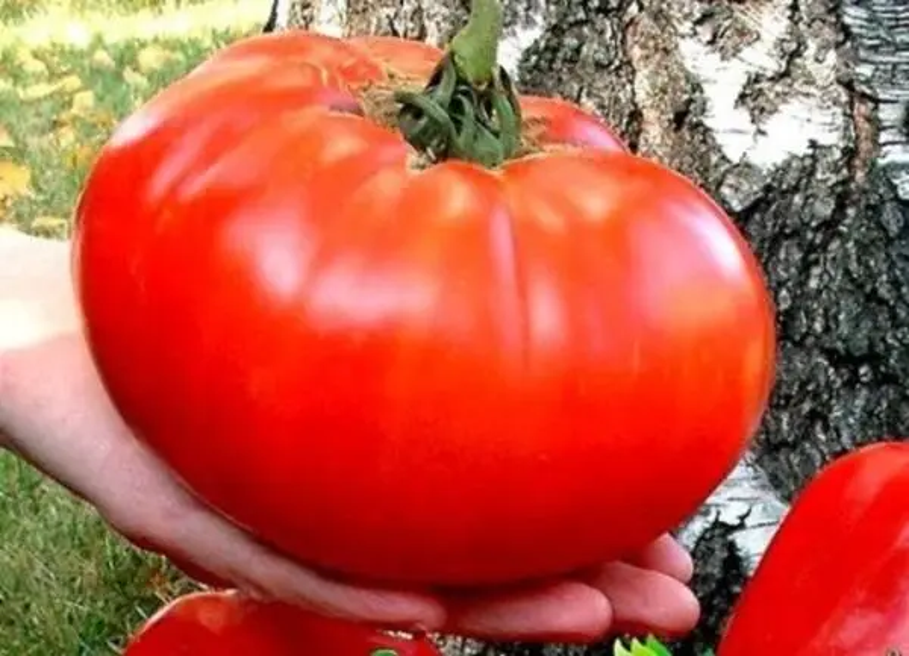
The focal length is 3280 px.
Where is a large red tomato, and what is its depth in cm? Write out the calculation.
Pixel: (414, 324)
Opposite edges: (81, 215), (753, 427)
Span in pixels = √((753 − 81)² + (427 − 215)²) = 705 px
Real span ≈ 16.5 cm
Distance = focal length × real span ÷ span in pixels = 3280 × 16.5 ÷ 705 = 76.8 cm
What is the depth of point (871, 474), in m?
0.835
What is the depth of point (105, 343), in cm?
79.3
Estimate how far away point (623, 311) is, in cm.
76.2
